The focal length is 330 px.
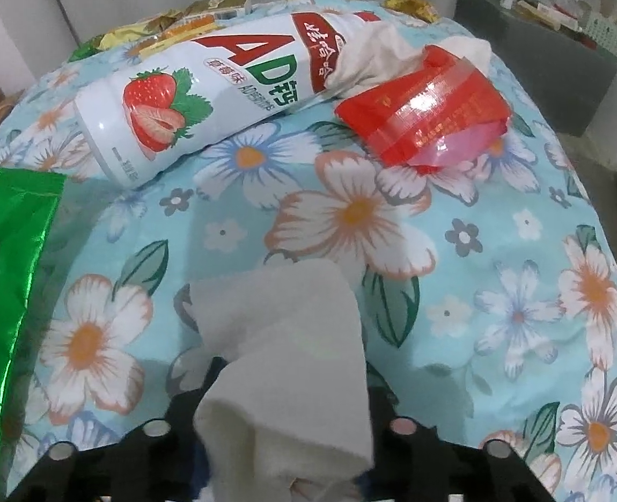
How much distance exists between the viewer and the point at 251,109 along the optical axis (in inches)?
6.35

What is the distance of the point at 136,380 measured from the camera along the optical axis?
0.109m

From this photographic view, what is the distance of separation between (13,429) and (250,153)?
7.45 inches

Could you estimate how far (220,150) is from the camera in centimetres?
17.0

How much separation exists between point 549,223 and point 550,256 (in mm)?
22

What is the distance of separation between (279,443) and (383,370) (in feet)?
0.181

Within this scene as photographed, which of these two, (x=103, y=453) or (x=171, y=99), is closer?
(x=103, y=453)

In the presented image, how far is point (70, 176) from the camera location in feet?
0.555

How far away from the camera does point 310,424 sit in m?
0.071

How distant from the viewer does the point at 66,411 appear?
0.100m

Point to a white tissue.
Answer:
(286, 359)

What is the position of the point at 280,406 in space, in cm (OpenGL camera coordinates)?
(-0.6, -3.7, -7.3)

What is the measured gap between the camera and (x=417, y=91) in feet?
0.469

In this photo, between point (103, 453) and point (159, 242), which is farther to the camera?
point (159, 242)

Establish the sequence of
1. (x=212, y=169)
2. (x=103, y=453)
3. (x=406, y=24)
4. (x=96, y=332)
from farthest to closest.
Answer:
(x=406, y=24), (x=212, y=169), (x=96, y=332), (x=103, y=453)

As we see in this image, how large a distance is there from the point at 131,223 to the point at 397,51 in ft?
0.598

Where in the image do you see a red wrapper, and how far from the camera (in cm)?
(425,113), 14.2 cm

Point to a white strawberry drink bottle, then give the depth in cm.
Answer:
[217,92], 14.2 cm

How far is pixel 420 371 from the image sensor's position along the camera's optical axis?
11.2 cm

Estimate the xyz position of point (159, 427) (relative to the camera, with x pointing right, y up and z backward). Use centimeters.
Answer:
(-3.8, -4.5, -7.0)
